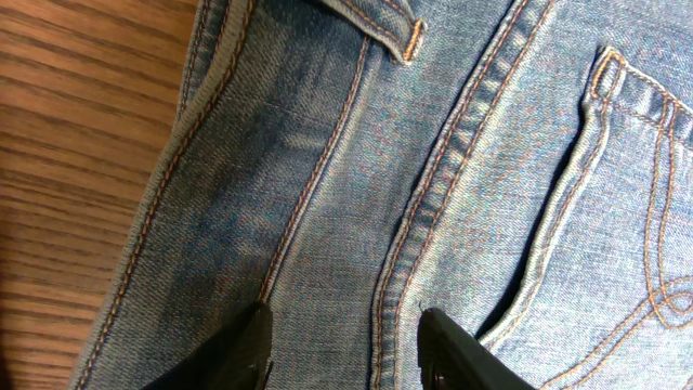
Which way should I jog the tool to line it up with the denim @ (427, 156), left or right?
right
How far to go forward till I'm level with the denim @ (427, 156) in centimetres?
approx. 3.3 centimetres
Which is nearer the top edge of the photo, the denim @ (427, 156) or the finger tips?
the denim @ (427, 156)
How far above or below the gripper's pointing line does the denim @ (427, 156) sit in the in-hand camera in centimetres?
up: 3.5 centimetres
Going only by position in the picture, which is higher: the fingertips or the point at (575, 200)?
the point at (575, 200)
